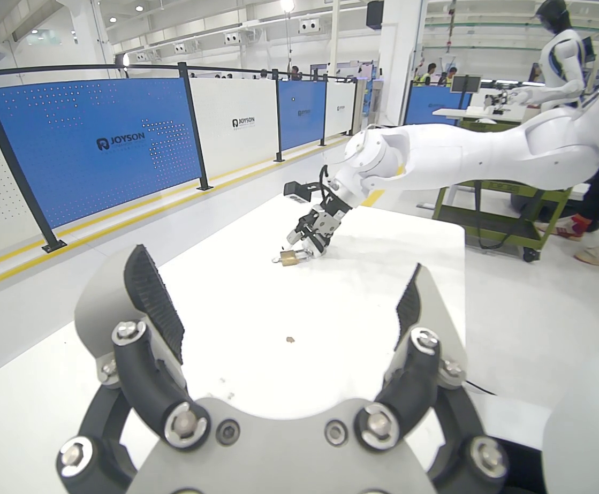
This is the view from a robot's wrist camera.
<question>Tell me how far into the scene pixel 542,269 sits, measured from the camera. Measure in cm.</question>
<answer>161.2 centimeters</answer>
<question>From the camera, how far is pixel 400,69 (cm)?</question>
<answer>456.9 centimeters</answer>
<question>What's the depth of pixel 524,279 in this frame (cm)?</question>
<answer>152.7 centimeters</answer>
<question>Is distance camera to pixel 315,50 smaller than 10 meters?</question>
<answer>yes</answer>
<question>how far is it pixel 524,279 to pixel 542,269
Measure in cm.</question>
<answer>22.5 centimeters</answer>
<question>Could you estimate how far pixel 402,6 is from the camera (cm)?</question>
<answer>405.8 centimeters</answer>
